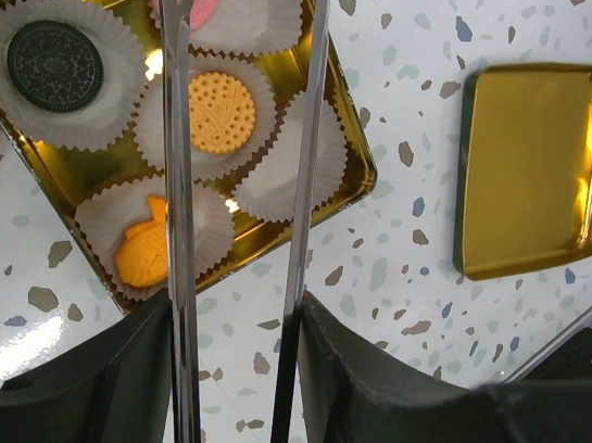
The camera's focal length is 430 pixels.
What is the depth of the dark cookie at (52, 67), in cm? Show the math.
Real span ~ 4.5 cm
Opposite edges: (23, 97), (85, 36)
Apparent span = sqrt((85 - 23)**2 + (97 - 36)**2) = 87 px
Distance from the camera = focal length * real span / apparent span = 430 * 4.5 / 87 = 22.2 cm
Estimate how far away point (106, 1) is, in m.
0.232
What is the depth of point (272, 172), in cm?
26.6
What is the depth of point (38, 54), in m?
0.213
